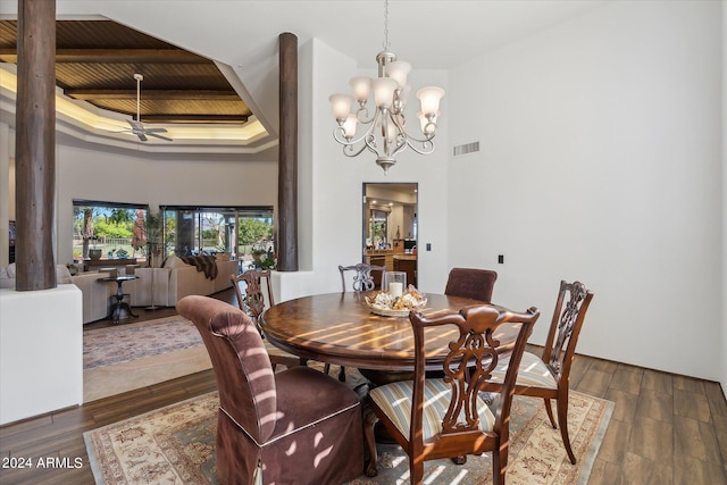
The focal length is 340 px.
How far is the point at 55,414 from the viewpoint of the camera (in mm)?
2402

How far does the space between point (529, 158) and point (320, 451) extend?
3796 millimetres

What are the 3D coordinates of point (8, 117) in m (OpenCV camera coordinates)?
(-5.74, -2.02, 5.57)

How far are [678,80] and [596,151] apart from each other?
2.68ft

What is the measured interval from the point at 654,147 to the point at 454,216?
2.17m

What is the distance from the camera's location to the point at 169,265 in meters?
6.38

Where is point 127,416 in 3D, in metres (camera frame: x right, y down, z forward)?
(-1.62, 1.19, 2.36)

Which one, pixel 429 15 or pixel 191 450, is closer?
pixel 191 450

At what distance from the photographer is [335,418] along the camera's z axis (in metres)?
1.62

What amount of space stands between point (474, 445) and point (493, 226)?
3311 mm

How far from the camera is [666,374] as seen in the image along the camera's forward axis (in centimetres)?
313

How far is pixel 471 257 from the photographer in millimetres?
4551

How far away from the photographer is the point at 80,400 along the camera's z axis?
2.52 metres

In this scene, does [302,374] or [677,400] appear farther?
[677,400]

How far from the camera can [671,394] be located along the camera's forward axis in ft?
8.91

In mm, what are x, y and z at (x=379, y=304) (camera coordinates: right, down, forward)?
(104, 394, 2172)

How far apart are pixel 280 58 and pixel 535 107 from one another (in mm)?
3031

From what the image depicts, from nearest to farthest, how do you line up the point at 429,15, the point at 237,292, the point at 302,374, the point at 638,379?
the point at 302,374 → the point at 237,292 → the point at 638,379 → the point at 429,15

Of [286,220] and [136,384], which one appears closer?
[136,384]

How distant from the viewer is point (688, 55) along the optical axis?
3061 millimetres

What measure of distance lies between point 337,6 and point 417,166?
2100mm

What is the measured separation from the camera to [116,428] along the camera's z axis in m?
2.19

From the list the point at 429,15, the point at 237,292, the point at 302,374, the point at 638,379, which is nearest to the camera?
the point at 302,374
